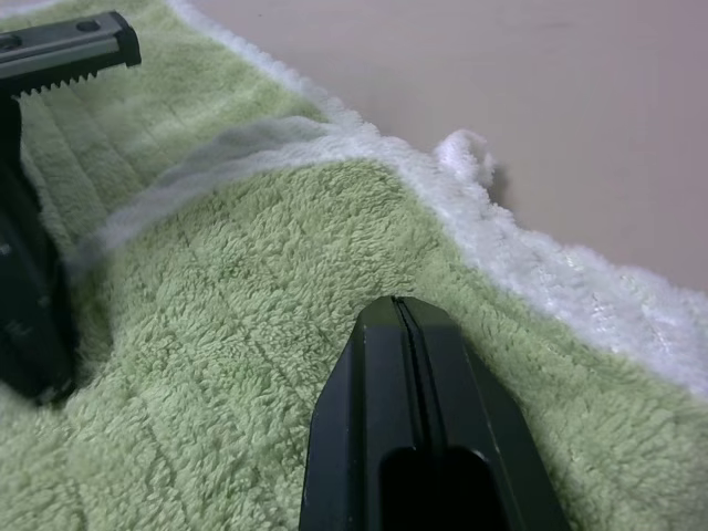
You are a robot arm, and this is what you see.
(1) Give the depth of the spot at pixel x=518, y=429 relative to the camera. Use millimetres. Roughly is fine.
Solution: 62 mm
(2) Q: distance between the spot at pixel x=569, y=395 and the spot at pixel x=184, y=21? Use millimetres. Roughly is fine.
Solution: 214 mm
(3) Using depth, how far is the spot at pixel x=44, y=193 from the spot at pixel x=85, y=144? Use millimetres. Roughly is fine.
Solution: 25 mm
